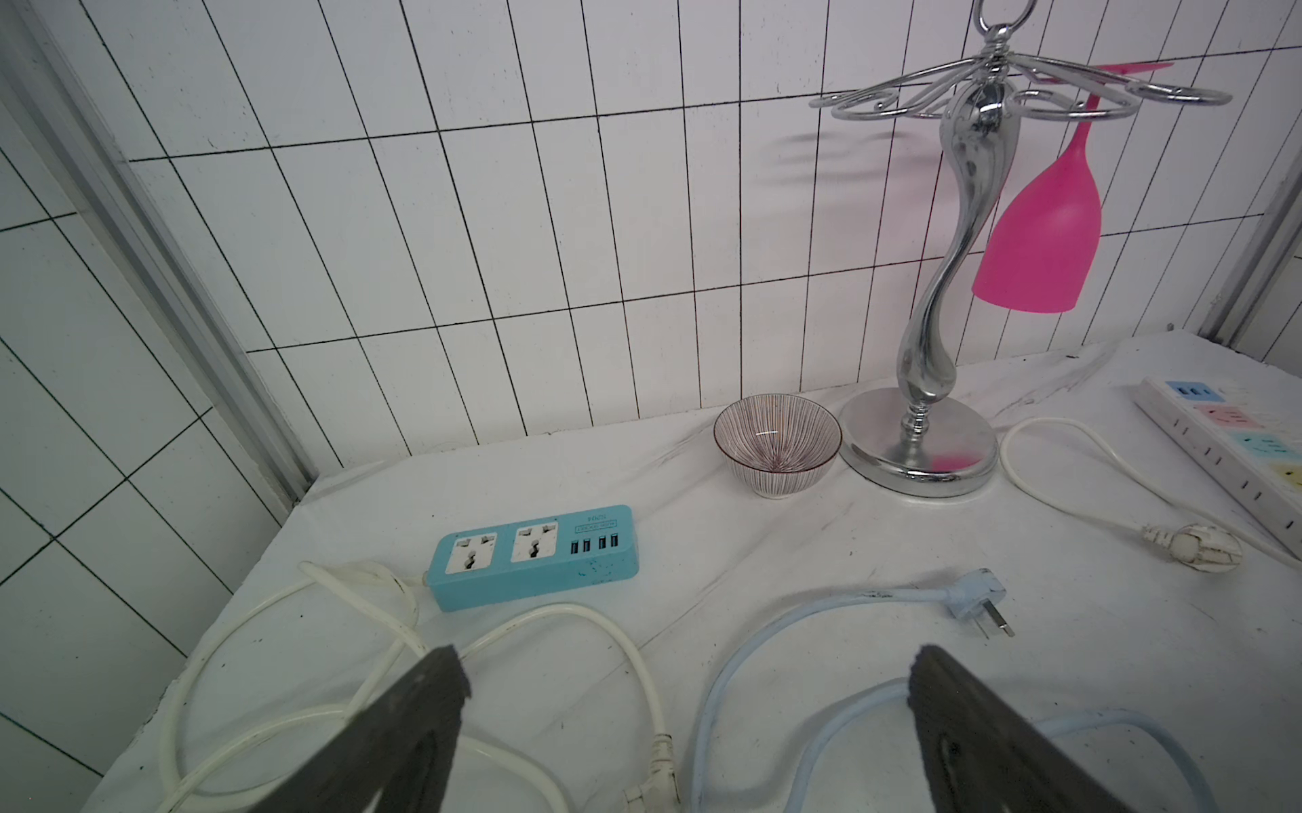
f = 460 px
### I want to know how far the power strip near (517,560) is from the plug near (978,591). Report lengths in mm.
My estimate is 330 mm.

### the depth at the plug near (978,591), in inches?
About 12.6 in from the camera.

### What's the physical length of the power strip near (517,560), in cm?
Around 15.5 cm, longest side.

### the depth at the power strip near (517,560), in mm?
The camera is 341 mm from the power strip near (517,560).

